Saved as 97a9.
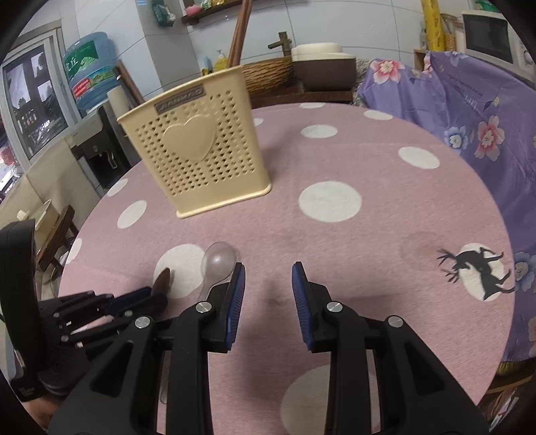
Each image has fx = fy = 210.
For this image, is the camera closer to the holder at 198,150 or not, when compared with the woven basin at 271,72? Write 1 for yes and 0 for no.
1
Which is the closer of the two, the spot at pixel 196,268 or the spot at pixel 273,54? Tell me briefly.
The spot at pixel 196,268, by the look of it.
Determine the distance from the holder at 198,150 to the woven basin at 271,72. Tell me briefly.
Estimated: 0.666 metres.
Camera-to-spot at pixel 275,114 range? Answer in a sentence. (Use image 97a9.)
It's 0.491 metres away.
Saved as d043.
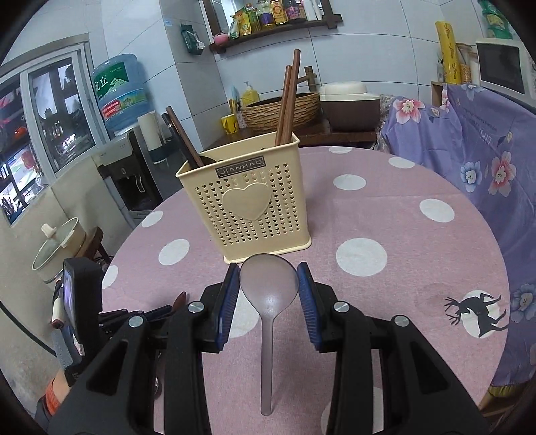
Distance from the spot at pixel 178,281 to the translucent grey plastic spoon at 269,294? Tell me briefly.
Roughly 0.237 metres.
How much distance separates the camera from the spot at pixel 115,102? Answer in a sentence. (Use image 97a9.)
It's about 0.573 metres away.
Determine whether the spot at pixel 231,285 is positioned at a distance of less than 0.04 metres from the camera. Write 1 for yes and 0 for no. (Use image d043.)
0
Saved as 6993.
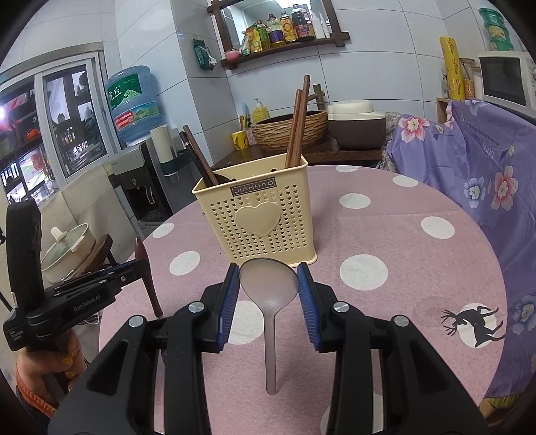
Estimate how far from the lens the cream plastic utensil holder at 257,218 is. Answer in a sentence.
The cream plastic utensil holder at 257,218 sits about 0.257 metres away.
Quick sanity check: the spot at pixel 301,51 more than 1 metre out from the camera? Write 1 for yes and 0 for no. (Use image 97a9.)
0
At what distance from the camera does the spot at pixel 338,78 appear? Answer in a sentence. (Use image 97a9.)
The depth is 0.561 metres.
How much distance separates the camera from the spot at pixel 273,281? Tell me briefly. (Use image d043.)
0.114 metres from the camera.
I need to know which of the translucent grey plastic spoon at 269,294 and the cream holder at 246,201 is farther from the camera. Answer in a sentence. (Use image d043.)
The more distant is the cream holder.
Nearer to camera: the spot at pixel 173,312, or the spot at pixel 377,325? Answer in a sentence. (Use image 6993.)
The spot at pixel 377,325 is nearer the lens.
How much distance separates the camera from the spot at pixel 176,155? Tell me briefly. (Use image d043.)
0.991 metres, roughly.
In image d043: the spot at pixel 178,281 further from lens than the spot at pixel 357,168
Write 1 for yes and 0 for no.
0
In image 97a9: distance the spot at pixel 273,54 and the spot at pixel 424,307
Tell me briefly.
1.227 metres
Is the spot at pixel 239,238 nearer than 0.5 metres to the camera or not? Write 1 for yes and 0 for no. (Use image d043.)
1
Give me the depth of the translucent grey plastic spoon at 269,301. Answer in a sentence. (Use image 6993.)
The translucent grey plastic spoon at 269,301 sits about 0.117 metres away.
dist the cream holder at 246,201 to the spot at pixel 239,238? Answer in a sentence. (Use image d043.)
It's about 0.062 metres.
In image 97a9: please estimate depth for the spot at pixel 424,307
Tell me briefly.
About 0.116 metres.
